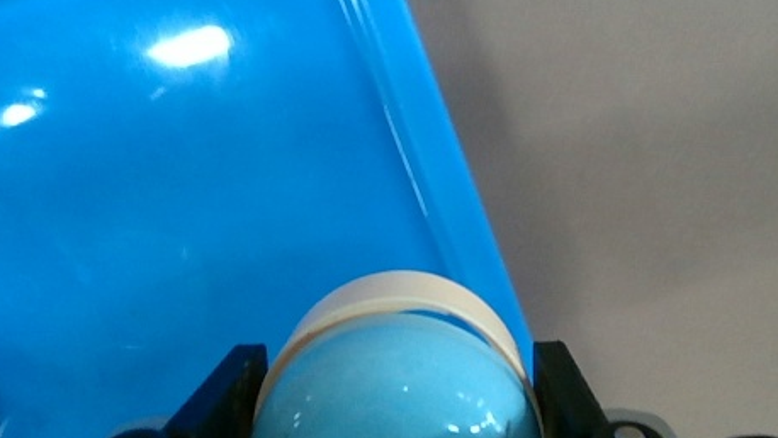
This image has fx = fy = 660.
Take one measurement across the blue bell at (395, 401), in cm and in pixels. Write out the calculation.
Real span ≈ 5.5 cm
Edges: (257, 401), (535, 401)
Apparent span = 535 − 257 = 278 px
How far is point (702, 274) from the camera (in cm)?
25.0
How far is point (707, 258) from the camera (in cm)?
24.8
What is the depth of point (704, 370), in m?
0.26
